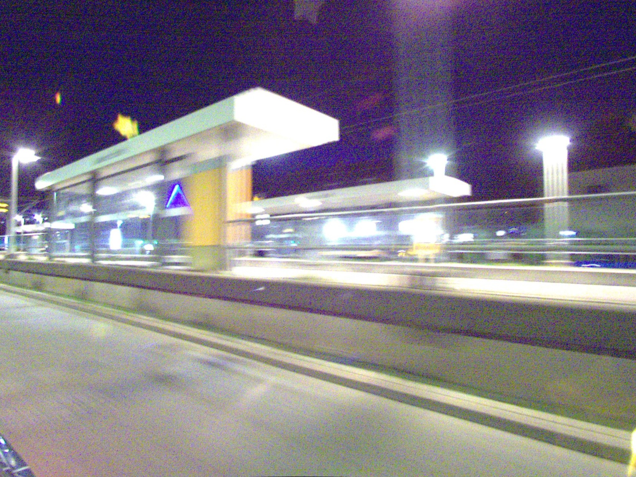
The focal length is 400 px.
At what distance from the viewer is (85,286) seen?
1006 cm

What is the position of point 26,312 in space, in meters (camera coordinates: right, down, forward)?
(-6.32, 1.56, 8.37)

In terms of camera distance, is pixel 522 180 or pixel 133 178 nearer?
pixel 133 178

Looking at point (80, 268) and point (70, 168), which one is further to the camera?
point (70, 168)

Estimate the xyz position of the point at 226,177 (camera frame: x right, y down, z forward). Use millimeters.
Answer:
(-1604, -1037, 6856)

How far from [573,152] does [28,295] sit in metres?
29.3

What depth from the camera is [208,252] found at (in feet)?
23.3

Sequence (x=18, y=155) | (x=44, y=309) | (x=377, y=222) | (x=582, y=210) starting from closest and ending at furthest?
1. (x=44, y=309)
2. (x=18, y=155)
3. (x=582, y=210)
4. (x=377, y=222)

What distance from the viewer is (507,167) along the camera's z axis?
162 feet

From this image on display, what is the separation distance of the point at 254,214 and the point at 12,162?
550 inches

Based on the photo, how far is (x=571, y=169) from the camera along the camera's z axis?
79.5 ft

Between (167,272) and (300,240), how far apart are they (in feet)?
10.2

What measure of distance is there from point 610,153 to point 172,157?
2601cm

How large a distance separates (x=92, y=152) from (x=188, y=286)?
5752 millimetres

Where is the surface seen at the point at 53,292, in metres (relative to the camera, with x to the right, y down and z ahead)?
(-7.68, 1.52, 11.23)

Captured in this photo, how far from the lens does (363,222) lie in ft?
135

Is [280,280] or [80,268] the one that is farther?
[80,268]

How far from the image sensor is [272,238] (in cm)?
615

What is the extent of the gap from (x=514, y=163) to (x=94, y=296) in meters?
50.8

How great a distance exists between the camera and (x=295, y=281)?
211 inches

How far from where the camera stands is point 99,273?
9.37 metres

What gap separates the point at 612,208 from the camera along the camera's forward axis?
23120 mm

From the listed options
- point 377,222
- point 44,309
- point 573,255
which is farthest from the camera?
point 377,222
